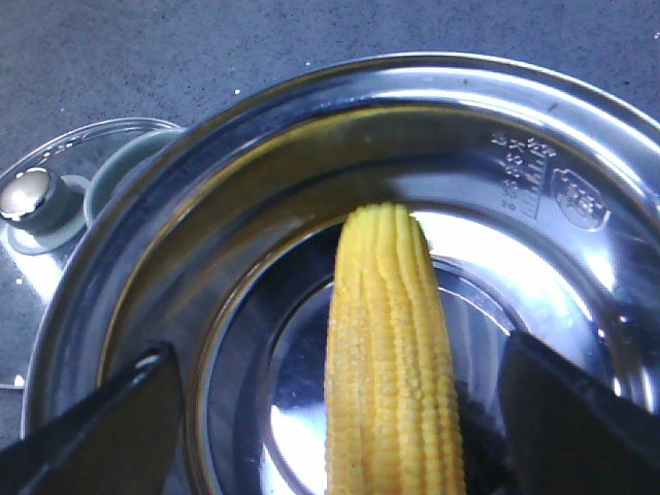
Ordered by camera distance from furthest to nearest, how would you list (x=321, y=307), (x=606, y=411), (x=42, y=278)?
1. (x=42, y=278)
2. (x=321, y=307)
3. (x=606, y=411)

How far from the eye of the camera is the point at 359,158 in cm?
23.7

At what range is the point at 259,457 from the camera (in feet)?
0.747

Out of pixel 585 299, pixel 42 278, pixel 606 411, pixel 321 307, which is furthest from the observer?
pixel 42 278

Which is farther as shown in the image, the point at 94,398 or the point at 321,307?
the point at 321,307

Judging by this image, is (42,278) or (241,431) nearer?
(241,431)

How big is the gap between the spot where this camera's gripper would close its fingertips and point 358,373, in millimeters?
70

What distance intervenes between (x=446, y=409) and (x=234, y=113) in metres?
0.150

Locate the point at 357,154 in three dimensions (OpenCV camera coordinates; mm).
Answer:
(11, -38, 235)

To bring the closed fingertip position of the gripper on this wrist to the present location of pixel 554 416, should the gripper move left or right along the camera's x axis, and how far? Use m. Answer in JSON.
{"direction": "right", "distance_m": 0.034}

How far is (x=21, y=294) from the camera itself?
14.79 inches

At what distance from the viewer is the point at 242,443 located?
0.229 m

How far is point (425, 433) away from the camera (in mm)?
167

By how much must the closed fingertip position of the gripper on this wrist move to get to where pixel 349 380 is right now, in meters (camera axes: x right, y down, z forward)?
(0.005, 0.021, 0.067)

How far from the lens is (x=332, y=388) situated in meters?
0.191

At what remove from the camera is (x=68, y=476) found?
0.227ft

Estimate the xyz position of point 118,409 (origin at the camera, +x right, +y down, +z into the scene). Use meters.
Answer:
(-0.037, 0.030, 0.087)

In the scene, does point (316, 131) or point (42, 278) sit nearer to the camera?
point (316, 131)

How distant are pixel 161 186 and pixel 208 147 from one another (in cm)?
2.6

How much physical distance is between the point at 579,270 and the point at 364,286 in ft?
0.290

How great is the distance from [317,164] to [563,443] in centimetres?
18.0

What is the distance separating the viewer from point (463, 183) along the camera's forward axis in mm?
232

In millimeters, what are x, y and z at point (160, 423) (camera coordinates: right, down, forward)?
(-33, 36, 97)

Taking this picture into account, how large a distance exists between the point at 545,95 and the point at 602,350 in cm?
10.4

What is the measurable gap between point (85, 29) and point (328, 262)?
48.0cm

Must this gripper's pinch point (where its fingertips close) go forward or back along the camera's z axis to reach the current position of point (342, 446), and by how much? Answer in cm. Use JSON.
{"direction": "forward", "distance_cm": 5.6}

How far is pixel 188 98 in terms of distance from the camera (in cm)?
45.9
